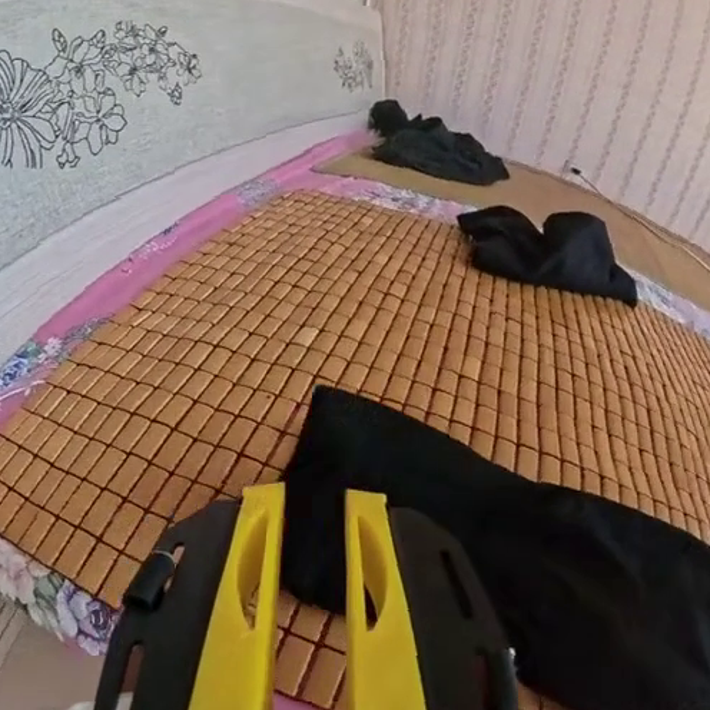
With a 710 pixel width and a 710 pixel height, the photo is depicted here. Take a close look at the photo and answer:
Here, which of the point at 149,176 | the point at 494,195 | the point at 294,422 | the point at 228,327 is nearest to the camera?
the point at 294,422

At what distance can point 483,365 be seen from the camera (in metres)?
0.585

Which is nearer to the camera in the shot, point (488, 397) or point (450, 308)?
point (488, 397)

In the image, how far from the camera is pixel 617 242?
1.306 meters

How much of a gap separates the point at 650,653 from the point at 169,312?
0.767m

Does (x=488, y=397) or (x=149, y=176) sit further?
(x=149, y=176)

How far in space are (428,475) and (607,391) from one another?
1.322 feet

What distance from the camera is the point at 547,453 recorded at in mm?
471

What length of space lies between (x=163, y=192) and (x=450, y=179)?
3.269 ft

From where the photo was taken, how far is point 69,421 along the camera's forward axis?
412 mm

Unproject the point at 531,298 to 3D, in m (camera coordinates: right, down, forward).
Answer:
(0.346, -0.127, 0.783)

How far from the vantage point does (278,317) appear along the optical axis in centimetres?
60.7

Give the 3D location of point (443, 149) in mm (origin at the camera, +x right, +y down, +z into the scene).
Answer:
(344, -820, 1529)

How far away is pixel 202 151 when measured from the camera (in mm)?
842

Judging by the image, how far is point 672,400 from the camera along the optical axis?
62.7 cm

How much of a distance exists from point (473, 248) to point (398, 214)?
248 mm

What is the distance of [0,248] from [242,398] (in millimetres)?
432

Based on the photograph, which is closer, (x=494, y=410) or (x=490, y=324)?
(x=494, y=410)

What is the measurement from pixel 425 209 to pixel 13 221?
93.4cm

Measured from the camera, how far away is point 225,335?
0.562m

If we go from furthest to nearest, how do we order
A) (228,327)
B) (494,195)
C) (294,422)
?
(494,195)
(228,327)
(294,422)

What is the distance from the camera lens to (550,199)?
151.3cm

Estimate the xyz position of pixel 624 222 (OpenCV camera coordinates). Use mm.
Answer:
(1178, -668, 1600)
